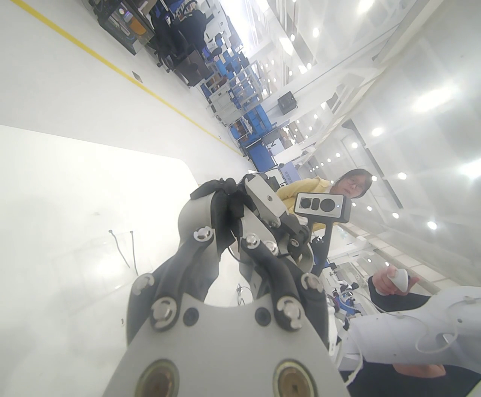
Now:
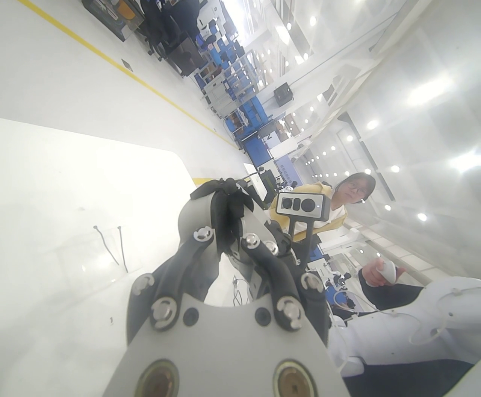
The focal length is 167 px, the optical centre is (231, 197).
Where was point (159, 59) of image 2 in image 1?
[167, 71]
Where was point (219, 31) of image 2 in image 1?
[225, 43]
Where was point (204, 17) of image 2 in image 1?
[211, 31]
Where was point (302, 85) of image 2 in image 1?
[306, 94]
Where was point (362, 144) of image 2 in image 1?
[367, 151]
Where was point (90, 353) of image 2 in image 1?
[101, 353]
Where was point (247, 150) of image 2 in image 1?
[251, 157]
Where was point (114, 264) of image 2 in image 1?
[125, 267]
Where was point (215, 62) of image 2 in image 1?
[220, 72]
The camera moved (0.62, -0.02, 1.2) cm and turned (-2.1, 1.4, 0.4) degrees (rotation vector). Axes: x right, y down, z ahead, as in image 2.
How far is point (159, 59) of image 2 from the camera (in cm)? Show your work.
Same point in image 1: (167, 71)
Lens distortion: small
Without the rotation = (167, 71) rotated by (2.1, -1.4, -0.4) degrees = (159, 60)
Parallax in y = 60 − 59 = 1 px, too small to triangulate
Depth ≈ 324.8 cm
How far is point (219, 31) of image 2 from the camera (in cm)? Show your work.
Same point in image 1: (225, 43)
Lens distortion: small
Without the rotation = (225, 43) rotated by (2.1, -1.4, -0.4) degrees = (219, 31)
Parallax in x = 219 − 219 = 0 px, too small to triangulate
Depth ≈ 417.2 cm
